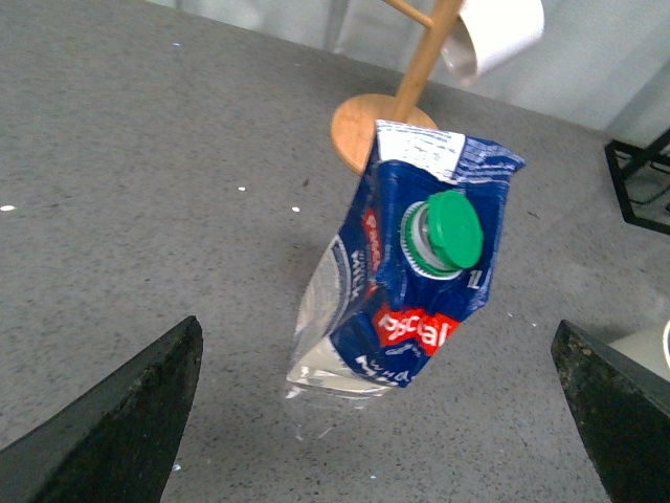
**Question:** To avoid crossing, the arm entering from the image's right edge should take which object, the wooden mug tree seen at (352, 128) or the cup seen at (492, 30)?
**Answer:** the cup

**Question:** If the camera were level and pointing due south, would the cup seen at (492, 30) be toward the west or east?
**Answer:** west

